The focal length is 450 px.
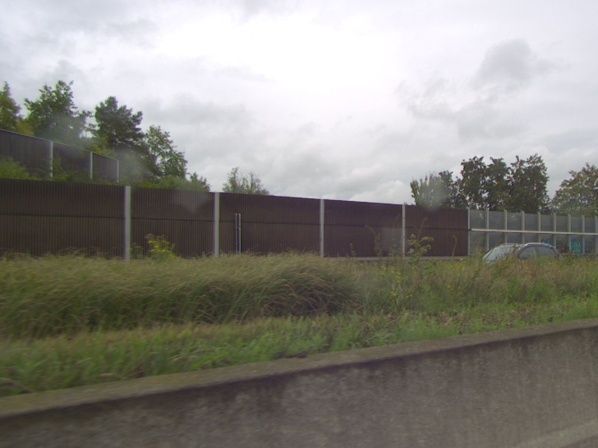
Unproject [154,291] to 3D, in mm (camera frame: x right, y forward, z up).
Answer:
(-1045, 3400, -479)

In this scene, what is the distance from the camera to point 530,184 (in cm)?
6050

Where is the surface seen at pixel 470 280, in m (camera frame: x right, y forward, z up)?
(1.92, 4.84, -0.61)

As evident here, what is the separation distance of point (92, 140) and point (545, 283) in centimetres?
4420

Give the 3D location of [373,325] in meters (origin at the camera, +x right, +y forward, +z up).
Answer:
(0.55, 3.24, -0.72)

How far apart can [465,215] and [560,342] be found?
98.2ft

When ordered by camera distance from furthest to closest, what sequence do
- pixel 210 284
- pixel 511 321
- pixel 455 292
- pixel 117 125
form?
1. pixel 117 125
2. pixel 455 292
3. pixel 210 284
4. pixel 511 321

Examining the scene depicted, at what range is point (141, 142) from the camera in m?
61.1

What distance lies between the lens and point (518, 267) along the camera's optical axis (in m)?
5.62

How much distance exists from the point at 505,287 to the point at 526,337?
2.62m

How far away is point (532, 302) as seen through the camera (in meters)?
4.74

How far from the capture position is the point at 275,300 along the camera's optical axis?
3714 mm

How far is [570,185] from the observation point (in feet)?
177

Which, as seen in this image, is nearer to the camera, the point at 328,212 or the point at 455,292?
the point at 455,292

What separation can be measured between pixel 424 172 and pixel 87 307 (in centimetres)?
3728

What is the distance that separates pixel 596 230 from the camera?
122ft

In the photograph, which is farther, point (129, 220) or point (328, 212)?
point (328, 212)

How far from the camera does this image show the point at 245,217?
77.4 feet

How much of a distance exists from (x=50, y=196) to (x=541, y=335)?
2106 centimetres

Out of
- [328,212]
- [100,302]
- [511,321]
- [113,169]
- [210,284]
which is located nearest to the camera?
[511,321]

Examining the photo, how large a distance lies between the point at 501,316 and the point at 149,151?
232ft

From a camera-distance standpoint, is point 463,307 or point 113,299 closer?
point 113,299

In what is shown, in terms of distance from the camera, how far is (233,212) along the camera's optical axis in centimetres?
2312
